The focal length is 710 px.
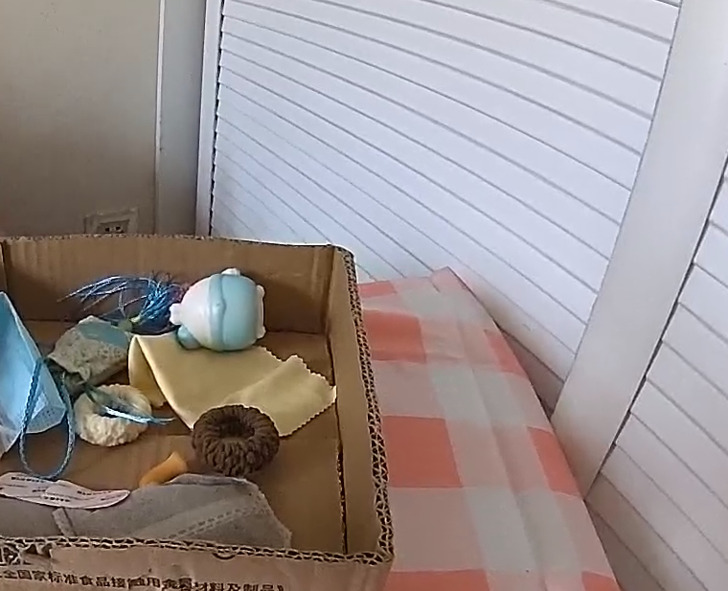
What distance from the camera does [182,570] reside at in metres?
0.21

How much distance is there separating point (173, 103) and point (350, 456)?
823 mm

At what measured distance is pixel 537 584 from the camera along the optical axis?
319 mm

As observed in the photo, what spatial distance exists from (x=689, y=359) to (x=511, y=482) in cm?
12.2

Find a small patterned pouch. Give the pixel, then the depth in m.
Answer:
(90, 368), 0.354 m

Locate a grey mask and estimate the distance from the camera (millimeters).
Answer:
[160,516], 278 millimeters

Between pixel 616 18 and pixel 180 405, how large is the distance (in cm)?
35.4

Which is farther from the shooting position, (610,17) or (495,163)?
(495,163)

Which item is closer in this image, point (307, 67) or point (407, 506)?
point (407, 506)

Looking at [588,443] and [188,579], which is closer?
[188,579]

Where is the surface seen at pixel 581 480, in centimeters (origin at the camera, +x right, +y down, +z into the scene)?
(14.3, 11.2, 43.6)

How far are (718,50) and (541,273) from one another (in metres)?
0.23

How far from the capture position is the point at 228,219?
101.8cm

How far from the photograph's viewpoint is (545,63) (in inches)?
18.66

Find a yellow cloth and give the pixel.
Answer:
(237,382)

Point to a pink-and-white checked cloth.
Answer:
(466, 473)

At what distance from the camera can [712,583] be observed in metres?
0.35

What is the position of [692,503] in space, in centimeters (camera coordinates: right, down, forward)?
(19.1, 10.6, 36.4)

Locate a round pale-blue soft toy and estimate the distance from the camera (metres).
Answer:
(224, 310), 0.400 metres

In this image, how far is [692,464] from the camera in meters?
0.36

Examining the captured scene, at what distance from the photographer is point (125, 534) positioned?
268 mm

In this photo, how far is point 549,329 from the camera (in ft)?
1.67

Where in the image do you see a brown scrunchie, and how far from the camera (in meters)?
[234, 442], 0.319 meters
